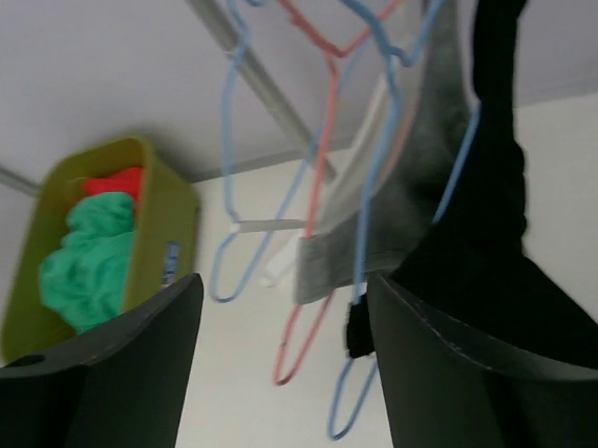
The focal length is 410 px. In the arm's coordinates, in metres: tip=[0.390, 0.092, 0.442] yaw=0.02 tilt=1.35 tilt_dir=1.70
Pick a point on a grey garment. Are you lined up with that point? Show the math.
Grey garment: pixel (405, 203)
Spot straight below the gripper: (362, 338)
Offset right in the image ~ 0.026 m
Offset up in the image ~ 0.126 m
Image right, in the arm's axes = (cos(yaw), sin(yaw)) = (cos(0.02), sin(0.02)) = (1.000, 0.020)
Image up, in the arm's axes = (-sin(yaw), cos(yaw)) = (-0.020, 1.000)
Move = offset right * image right + offset up * image up = 0.026 * (1.000, 0.020) + 0.126 * (-0.020, 1.000) = (0.023, 0.127) m
New position = tip + move = (0.390, 0.092) + (0.023, 0.127) = (0.413, 0.219) m
Distance to move = sqrt(0.023**2 + 0.127**2) = 0.129 m
Lined up (within 0.02 m)? 0.129 >= 0.02, so no
